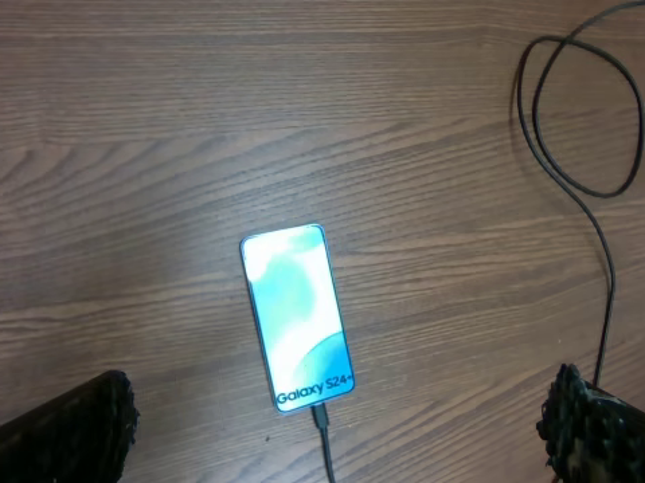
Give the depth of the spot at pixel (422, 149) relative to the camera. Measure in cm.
Depth: 44.5 cm.
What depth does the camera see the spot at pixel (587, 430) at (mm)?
About 81 mm.
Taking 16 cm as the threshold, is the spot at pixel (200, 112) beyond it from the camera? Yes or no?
Yes
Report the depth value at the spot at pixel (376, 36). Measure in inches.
It's 17.3 in away.
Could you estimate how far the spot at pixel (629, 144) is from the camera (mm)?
Around 527 mm.
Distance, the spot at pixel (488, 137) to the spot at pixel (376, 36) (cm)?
Approximately 16.0 cm.
